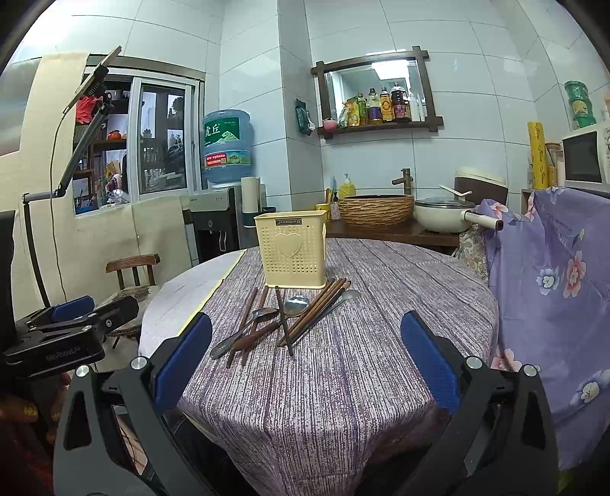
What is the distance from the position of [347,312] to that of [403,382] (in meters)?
0.18

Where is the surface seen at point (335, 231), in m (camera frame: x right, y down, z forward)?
(0.137, -0.072, 1.087)

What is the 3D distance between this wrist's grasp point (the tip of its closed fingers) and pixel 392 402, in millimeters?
160

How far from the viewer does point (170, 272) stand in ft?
3.56

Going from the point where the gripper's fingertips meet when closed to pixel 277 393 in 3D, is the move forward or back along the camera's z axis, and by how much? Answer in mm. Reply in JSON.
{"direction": "forward", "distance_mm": 88}

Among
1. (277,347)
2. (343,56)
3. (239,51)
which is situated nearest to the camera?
(277,347)

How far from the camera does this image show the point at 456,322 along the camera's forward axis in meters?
0.29

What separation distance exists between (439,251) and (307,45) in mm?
1588

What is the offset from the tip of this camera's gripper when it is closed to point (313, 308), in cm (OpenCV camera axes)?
(1.1, 7.0, 26.5)

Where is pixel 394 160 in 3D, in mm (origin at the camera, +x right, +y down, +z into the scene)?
(522, -509, 1252)

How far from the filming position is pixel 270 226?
468mm

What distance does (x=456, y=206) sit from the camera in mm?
777

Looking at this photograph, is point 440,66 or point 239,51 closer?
point 440,66

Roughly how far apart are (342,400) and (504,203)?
117.8 centimetres

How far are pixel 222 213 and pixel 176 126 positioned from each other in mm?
665

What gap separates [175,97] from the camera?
1.03m

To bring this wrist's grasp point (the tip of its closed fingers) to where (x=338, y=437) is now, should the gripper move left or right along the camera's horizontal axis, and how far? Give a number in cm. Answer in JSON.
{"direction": "right", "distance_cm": 2.9}

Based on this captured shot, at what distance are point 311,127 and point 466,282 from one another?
3.643 ft

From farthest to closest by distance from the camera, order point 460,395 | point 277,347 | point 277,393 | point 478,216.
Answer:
point 478,216 → point 277,347 → point 277,393 → point 460,395

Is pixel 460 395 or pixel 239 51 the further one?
pixel 239 51

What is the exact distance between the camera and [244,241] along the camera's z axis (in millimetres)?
1115

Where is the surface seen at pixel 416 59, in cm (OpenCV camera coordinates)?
(66.6, -112.2, 95.0)

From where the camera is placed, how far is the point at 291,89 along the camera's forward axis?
43.79 inches

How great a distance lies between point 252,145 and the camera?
47.73 inches

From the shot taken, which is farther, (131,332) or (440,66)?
(440,66)

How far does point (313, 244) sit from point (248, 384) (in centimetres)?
29.3

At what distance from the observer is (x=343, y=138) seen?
136.6cm
